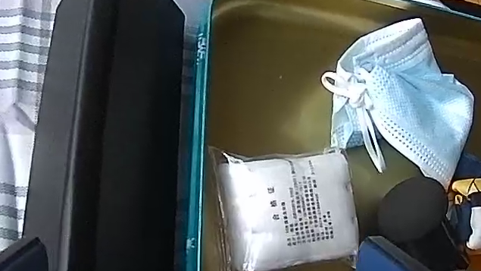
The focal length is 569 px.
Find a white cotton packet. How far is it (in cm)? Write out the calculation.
Location: (286, 209)
Edge pixels: (280, 157), (295, 266)
Span in the image = sqrt((295 - 280)^2 + (266 - 157)^2) = 110 px
Actual span ≈ 4.8 cm
Distance from the camera = focal length * actual span / span in the image = 569 * 4.8 / 110 = 24.8 cm
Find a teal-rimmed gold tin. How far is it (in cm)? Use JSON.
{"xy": [201, 139], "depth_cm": 24.0}
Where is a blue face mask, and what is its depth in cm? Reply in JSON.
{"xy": [404, 92], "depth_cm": 27.0}
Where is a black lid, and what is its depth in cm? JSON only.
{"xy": [109, 153], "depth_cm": 20.0}
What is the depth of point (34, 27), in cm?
27.8
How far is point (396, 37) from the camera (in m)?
0.281
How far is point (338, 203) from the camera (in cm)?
24.8
